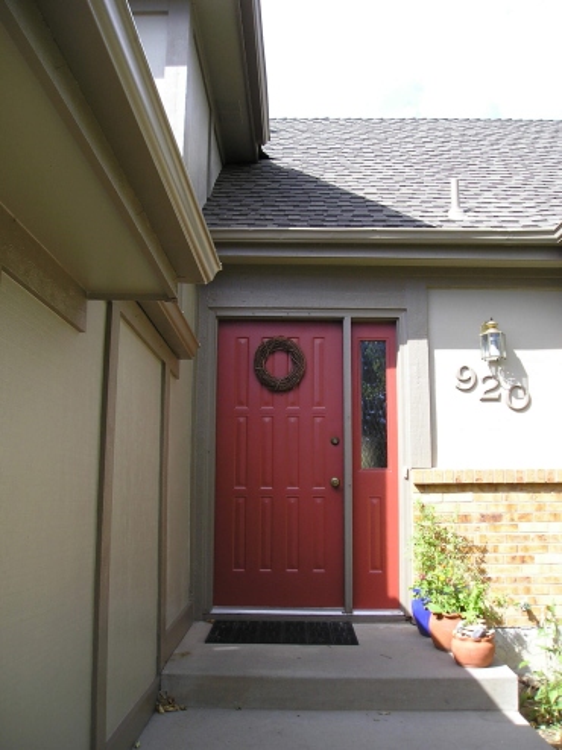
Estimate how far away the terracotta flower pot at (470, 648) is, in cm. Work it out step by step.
Edges: (451, 650), (495, 650)
Real size ≈ 25.3 cm
Size in the image = 495 - 451 = 44 px
Focal length ≈ 740 px
Distance = focal length * real size / size in the image = 740 * 25.3 / 44 = 425.5 cm
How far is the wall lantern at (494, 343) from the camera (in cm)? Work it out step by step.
Edges: (490, 318), (494, 363)
Real size ≈ 32.3 cm
Size in the image = sqrt((494 - 490)^2 + (363 - 318)^2) = 45 px
Distance = focal length * real size / size in the image = 740 * 32.3 / 45 = 531.2 cm
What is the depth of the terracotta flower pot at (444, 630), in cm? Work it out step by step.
Edges: (445, 614), (445, 652)
Real size ≈ 22.9 cm
Size in the image = 652 - 614 = 38 px
Distance = focal length * real size / size in the image = 740 * 22.9 / 38 = 445.9 cm
